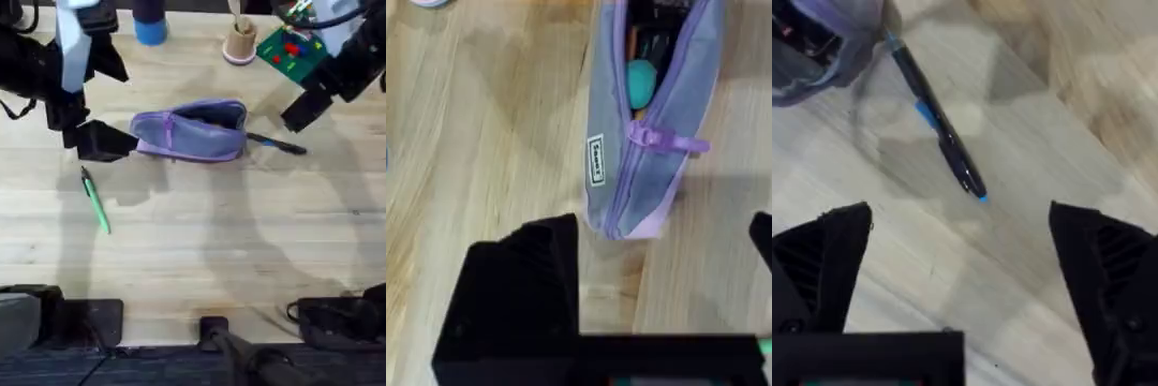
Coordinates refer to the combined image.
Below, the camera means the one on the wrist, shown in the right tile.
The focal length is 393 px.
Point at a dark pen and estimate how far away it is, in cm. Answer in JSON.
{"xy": [937, 129], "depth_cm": 29.5}
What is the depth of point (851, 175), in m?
0.32
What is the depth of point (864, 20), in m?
0.22
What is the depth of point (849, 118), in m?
0.30
